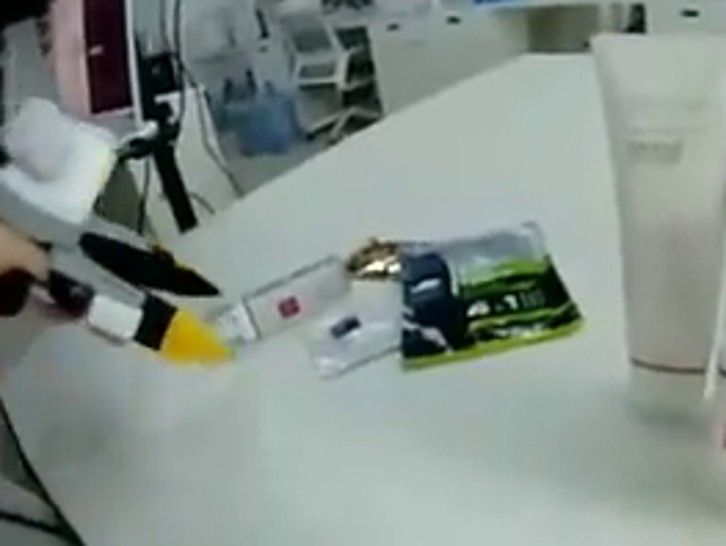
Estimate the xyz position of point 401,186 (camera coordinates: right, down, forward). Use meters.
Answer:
(0.040, -0.094, 0.627)

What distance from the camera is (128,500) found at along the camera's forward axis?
320mm

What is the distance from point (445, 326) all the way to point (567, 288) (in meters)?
0.09

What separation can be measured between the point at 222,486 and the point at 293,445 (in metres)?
0.05

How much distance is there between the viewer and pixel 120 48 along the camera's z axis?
0.63 metres

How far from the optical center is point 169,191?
2.860 feet

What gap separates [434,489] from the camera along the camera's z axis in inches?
10.48

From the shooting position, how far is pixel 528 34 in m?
2.78

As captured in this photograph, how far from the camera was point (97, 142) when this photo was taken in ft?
1.06

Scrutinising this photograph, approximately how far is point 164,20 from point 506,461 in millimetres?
4631

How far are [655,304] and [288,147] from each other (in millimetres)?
3538

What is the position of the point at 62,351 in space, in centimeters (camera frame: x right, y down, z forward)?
(-30.8, 7.1, 52.3)

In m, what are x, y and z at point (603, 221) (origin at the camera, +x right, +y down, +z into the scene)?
(0.195, -0.044, 0.445)

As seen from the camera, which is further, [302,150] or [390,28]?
[302,150]

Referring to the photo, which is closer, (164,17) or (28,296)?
(28,296)

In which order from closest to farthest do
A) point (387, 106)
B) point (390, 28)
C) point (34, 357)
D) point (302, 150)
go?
point (34, 357) < point (390, 28) < point (387, 106) < point (302, 150)

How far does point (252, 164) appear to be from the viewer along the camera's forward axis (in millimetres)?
3616

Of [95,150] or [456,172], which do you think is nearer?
[95,150]

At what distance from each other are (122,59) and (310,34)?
3.11m

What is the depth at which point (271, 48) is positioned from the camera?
3.70 m

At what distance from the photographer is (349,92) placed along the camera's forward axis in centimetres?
360.1

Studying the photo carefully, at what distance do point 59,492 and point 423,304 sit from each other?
11.69 inches

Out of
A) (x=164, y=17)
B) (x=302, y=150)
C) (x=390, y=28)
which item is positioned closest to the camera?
(x=390, y=28)
